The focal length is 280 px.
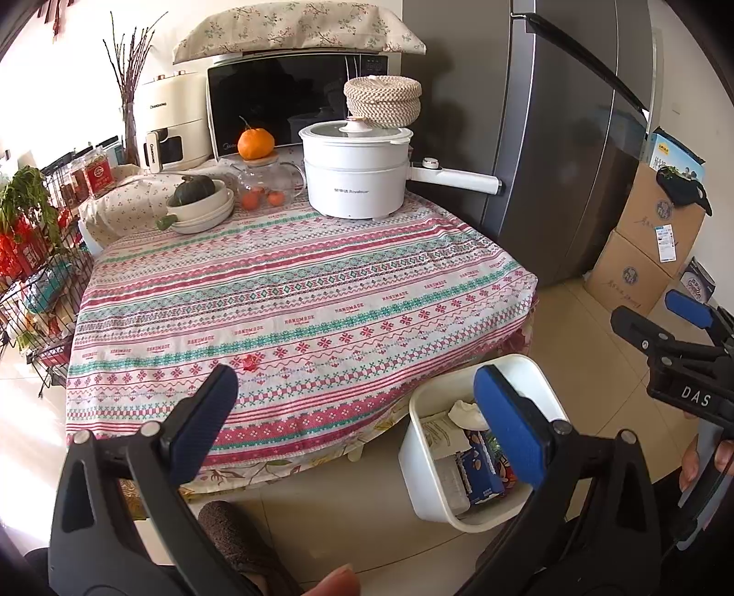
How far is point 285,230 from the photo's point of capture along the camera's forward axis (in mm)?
548

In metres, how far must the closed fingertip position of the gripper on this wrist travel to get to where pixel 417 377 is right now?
0.211

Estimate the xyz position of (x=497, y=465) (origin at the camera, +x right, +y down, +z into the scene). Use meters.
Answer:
(0.218, 0.269, 0.331)

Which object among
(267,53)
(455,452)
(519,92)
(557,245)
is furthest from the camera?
(557,245)

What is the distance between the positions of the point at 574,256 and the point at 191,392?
1.163 m

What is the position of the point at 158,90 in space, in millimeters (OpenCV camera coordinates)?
(-511, -516, 458)

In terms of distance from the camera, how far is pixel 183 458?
62 millimetres

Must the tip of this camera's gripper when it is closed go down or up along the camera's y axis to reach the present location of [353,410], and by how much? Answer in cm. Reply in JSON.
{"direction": "down", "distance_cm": 9.6}

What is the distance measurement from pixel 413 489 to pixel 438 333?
28.7 centimetres

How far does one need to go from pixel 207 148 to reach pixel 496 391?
2.775 feet

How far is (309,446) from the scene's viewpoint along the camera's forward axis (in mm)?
274

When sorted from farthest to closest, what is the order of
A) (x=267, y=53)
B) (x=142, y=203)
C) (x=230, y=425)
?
(x=142, y=203), (x=267, y=53), (x=230, y=425)

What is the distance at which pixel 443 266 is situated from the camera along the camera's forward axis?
1.524ft

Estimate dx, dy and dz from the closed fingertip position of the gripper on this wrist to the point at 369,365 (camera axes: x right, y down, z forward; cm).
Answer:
(1.7, 5.5, 19.5)

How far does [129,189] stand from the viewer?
0.561 metres

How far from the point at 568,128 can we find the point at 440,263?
1.601 feet

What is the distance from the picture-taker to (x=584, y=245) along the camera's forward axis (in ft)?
2.593

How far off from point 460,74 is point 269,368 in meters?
0.779

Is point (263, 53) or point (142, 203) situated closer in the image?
point (263, 53)

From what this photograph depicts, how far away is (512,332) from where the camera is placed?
1.247ft

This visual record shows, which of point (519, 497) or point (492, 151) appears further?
point (492, 151)

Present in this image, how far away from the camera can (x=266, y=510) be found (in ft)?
1.318

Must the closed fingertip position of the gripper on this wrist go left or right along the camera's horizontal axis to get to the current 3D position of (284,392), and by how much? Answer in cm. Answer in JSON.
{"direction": "left", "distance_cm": 7.8}

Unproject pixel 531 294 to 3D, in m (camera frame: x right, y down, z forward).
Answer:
(0.283, 0.008, 0.392)

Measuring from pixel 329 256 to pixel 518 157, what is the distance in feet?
1.452

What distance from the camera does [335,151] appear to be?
461 millimetres

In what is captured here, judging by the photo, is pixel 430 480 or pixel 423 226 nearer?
pixel 430 480
